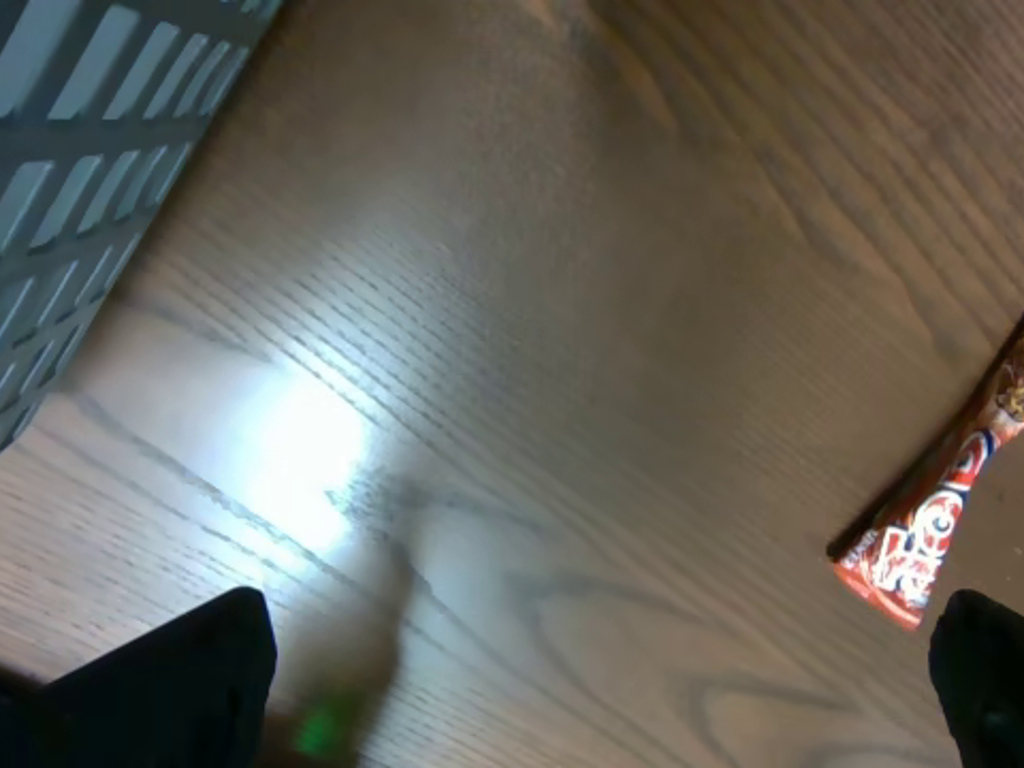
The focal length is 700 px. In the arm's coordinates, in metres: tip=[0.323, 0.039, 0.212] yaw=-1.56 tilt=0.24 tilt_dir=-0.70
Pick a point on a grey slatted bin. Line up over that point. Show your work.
Grey slatted bin: pixel (71, 88)
Spot straight below the gripper: (519, 324)
Gap right in the picture ≈ -0.102 m
Gap up in the picture ≈ 0.078 m
Picture right, in the arm's axes = (cos(yaw), sin(yaw)) = (cos(-1.56), sin(-1.56)) = (0.011, -1.000)
Picture up, in the arm's axes = (-sin(yaw), cos(yaw)) = (1.000, 0.011)
Move = gap right · picture right + gap up · picture up = -0.102 · (0.011, -1.000) + 0.078 · (1.000, 0.011) = (0.077, 0.103) m
New position = tip + move = (0.323, 0.039) + (0.077, 0.103) = (0.400, 0.142) m
Length of the move = √(0.077² + 0.103²) = 0.129 m
Lined up before the move (within 0.02 m)? 0.129 ≥ 0.02, so no
